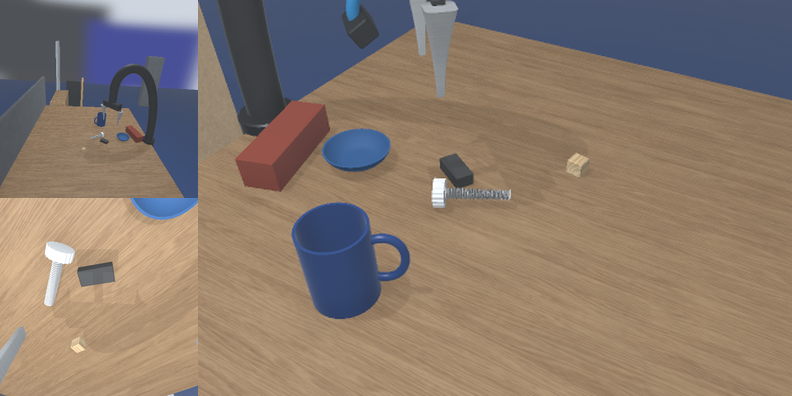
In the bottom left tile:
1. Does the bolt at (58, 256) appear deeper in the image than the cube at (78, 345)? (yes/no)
no
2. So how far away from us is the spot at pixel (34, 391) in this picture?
45.9 cm
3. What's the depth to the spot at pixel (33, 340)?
32.7 cm
